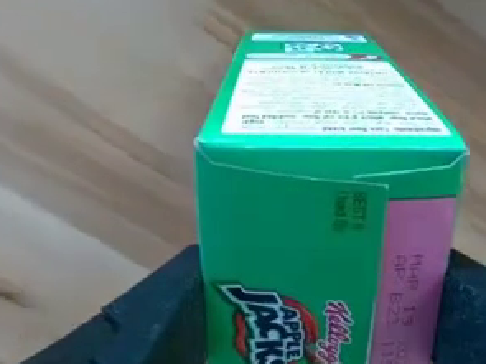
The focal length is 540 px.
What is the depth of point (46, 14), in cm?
20.8
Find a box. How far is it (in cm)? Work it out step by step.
Location: (333, 152)
Edge pixels: (201, 245), (448, 249)
Span in the image = √((448 - 201)² + (249 - 245)²) = 247 px
Actual span ≈ 4.2 cm
Depth = focal length × actual span / span in the image = 540 × 4.2 / 247 = 9.2 cm
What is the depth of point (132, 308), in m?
0.075
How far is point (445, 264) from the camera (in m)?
0.088
